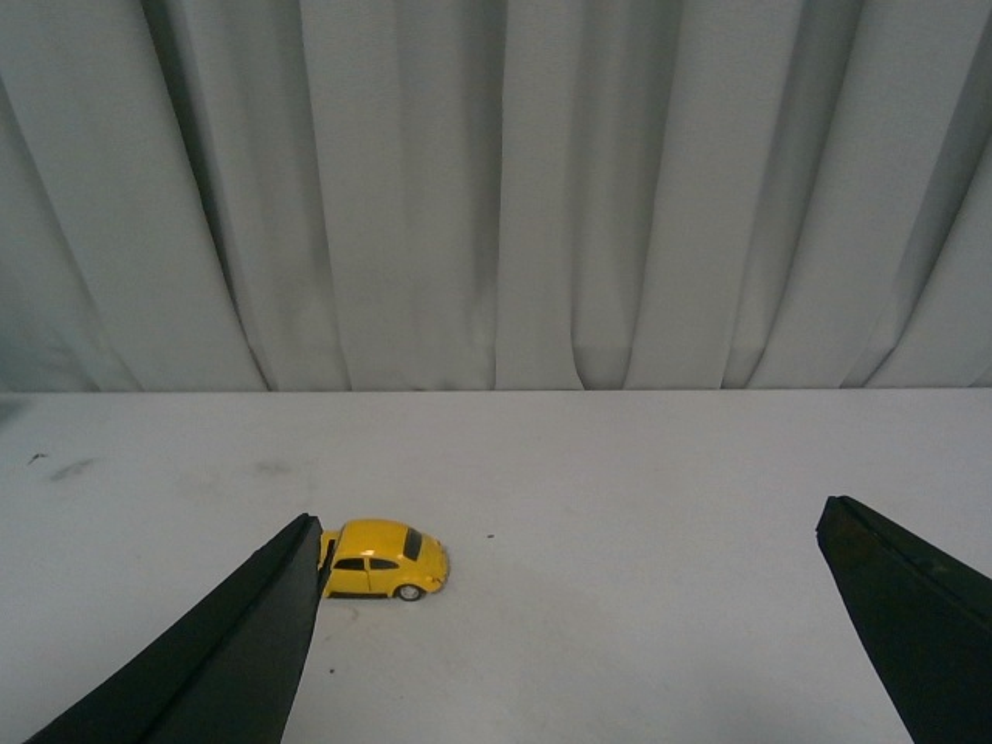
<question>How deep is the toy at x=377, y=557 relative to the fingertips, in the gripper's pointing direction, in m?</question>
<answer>0.188 m.</answer>
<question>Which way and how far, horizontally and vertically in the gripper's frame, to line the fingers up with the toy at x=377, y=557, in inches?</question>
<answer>3.1 in left, then 8.1 in down.</answer>
